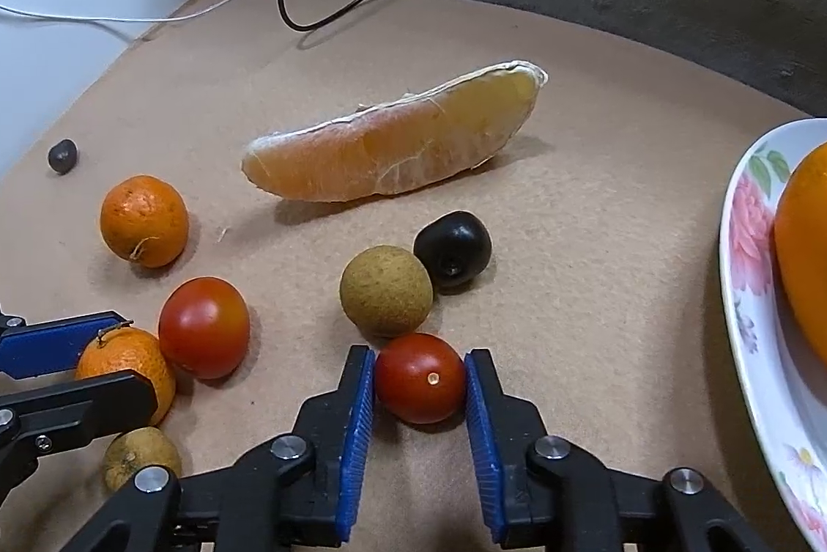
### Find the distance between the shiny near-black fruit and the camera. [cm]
13.3 centimeters

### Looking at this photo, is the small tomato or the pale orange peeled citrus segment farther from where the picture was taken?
the pale orange peeled citrus segment

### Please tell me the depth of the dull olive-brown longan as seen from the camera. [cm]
12.2 centimeters

